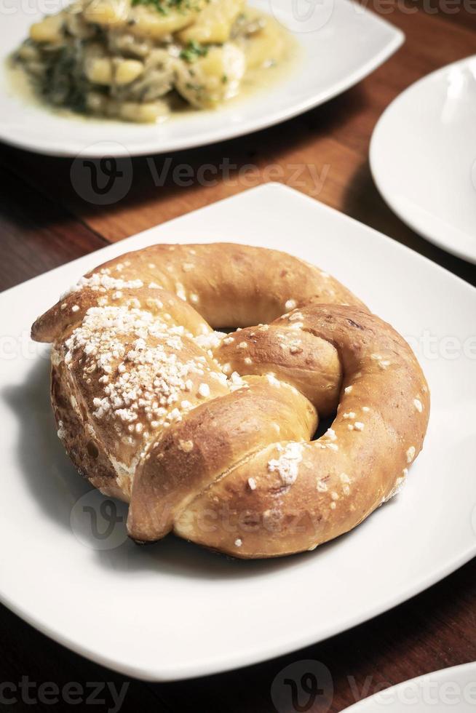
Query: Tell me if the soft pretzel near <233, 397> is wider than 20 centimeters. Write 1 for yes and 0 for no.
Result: 0
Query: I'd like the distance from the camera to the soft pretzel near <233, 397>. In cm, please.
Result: around 43.2 centimeters
